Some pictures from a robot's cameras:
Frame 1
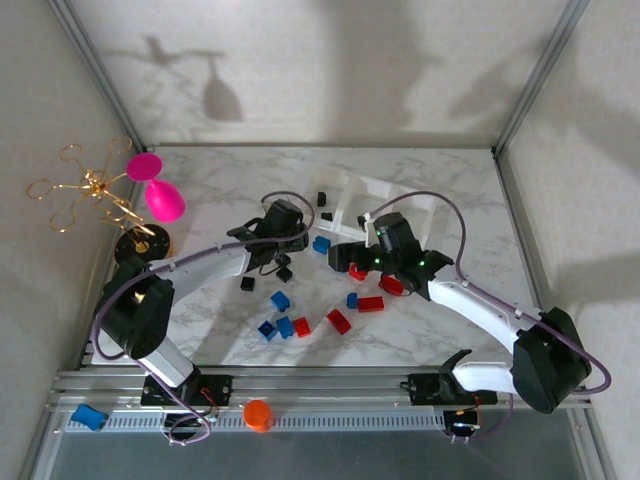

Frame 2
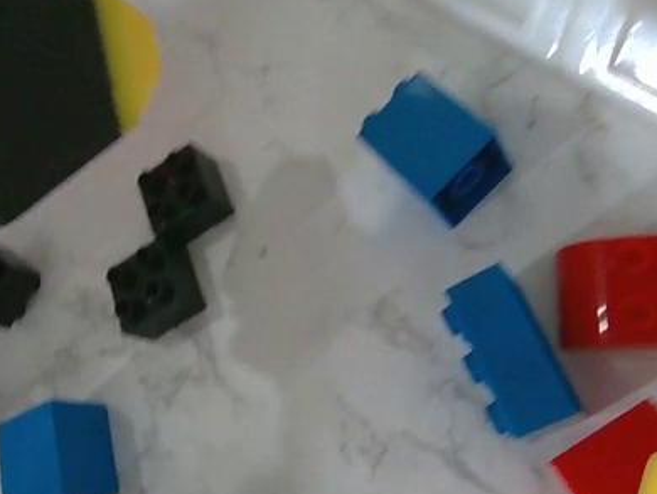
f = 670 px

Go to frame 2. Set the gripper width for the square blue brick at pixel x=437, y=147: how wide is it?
Around 3.1 centimetres, I'd say.
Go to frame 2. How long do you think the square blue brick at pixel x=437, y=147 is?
4.8 centimetres or so.
